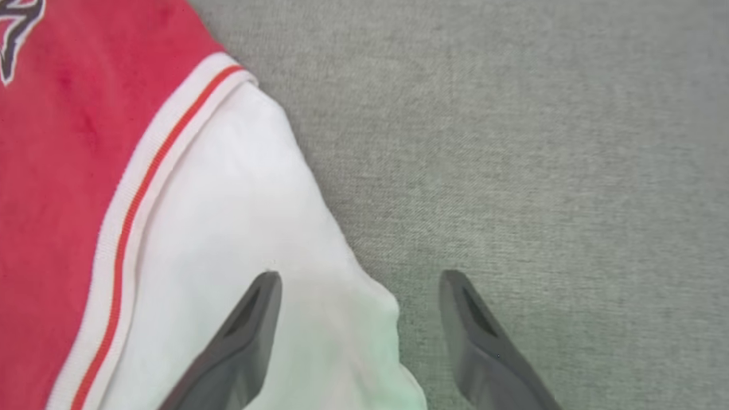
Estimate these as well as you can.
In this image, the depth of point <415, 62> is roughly 17.5 centimeters.
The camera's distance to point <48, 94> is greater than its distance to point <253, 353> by 7.1 centimeters.
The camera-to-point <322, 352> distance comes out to 13.7 centimeters.
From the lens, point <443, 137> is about 16.6 centimeters away.
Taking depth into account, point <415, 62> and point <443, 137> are 3.7 centimeters apart.
